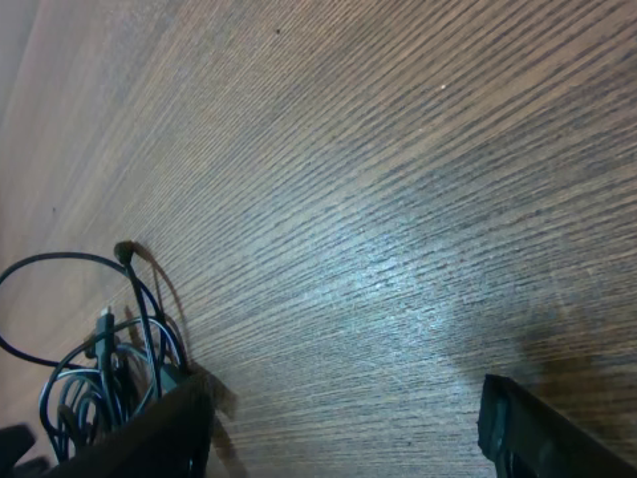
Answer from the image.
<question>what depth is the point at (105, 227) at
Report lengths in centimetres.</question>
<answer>31.0 cm from the camera.</answer>
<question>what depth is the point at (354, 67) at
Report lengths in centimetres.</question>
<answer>14.2 cm from the camera.</answer>
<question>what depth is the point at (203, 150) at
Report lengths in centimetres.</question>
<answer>21.3 cm from the camera.</answer>
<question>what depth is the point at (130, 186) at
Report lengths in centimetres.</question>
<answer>27.8 cm from the camera.</answer>
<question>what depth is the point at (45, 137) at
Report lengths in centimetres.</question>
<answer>43.7 cm from the camera.</answer>
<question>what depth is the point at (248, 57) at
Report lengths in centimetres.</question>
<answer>18.6 cm from the camera.</answer>
